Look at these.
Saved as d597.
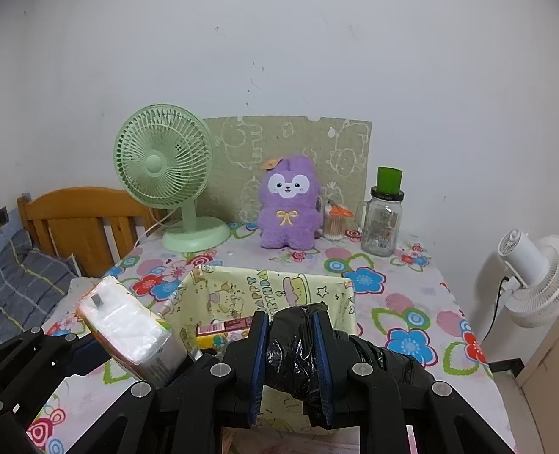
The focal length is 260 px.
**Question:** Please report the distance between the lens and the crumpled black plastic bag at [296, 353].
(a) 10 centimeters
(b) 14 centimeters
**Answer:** (a) 10 centimeters

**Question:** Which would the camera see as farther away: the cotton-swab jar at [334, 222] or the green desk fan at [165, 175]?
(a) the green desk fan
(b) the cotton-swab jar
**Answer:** (b) the cotton-swab jar

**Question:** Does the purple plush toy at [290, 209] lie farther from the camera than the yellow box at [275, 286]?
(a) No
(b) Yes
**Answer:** (b) Yes

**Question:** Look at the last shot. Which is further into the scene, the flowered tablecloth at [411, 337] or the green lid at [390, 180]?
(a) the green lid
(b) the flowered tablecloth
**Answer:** (a) the green lid

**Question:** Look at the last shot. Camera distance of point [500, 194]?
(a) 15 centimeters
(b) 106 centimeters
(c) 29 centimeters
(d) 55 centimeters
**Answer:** (d) 55 centimeters

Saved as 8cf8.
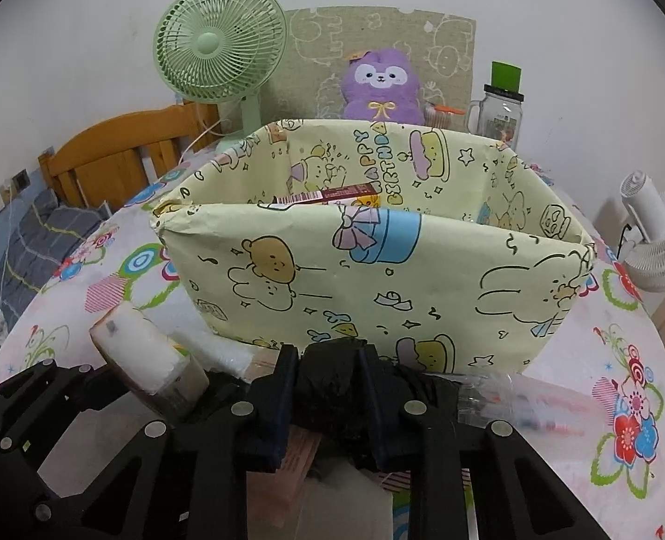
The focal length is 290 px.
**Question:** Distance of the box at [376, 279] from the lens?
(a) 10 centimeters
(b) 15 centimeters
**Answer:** (a) 10 centimeters

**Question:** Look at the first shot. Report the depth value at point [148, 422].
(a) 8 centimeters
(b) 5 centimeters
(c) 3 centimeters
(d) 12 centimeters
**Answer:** (b) 5 centimeters

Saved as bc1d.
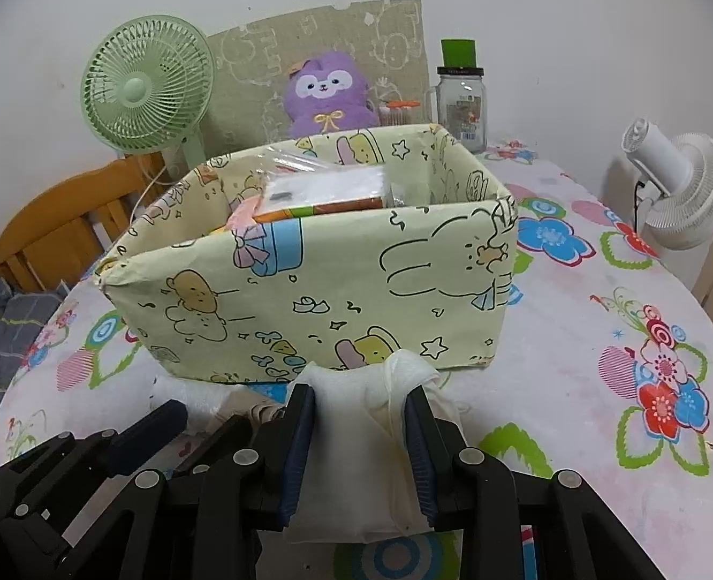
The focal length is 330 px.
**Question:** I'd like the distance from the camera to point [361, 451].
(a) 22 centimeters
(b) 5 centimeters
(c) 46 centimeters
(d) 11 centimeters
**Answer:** (d) 11 centimeters

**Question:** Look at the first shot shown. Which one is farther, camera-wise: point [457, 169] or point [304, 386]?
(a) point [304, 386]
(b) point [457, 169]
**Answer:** (b) point [457, 169]

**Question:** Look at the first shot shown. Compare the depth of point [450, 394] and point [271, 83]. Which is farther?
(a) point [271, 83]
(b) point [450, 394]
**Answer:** (a) point [271, 83]

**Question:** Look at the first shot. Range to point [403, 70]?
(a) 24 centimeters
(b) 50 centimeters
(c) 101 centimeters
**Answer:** (b) 50 centimeters

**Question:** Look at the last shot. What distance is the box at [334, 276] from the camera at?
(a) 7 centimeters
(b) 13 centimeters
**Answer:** (b) 13 centimeters

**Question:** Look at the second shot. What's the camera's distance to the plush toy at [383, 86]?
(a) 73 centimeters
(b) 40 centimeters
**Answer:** (b) 40 centimeters

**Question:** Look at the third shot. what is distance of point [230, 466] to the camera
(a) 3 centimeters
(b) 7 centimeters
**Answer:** (b) 7 centimeters

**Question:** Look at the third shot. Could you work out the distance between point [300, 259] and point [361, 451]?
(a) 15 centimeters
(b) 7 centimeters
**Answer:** (b) 7 centimeters

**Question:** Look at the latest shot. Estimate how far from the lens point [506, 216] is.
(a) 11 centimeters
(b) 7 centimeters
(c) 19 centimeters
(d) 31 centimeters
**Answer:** (a) 11 centimeters

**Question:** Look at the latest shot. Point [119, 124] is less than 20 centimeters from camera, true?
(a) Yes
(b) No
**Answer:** (b) No

